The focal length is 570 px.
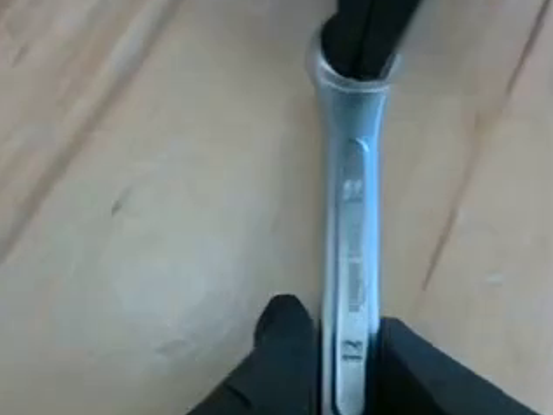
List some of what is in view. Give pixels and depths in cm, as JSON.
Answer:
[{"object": "slim silver wrench", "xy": [351, 260], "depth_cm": 10.6}]

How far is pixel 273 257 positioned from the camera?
0.113 meters

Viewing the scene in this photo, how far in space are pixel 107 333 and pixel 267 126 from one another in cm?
5.3

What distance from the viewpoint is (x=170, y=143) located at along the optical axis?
0.387ft

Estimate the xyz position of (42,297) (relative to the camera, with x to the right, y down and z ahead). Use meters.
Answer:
(-0.045, 0.017, 0.108)

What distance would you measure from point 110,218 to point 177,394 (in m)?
0.037

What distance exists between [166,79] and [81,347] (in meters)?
0.057

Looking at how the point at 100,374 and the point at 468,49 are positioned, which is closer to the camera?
the point at 100,374

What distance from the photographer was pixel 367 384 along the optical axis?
94 mm

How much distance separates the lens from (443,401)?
69 mm

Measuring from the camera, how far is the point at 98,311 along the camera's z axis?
0.108m

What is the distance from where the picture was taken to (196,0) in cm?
12.6

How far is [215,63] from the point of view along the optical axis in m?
0.123

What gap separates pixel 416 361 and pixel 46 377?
2.69 inches

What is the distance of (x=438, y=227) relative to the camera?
121 millimetres

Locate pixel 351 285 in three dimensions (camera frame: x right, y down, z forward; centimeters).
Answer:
(1.4, 1.4, 10.3)
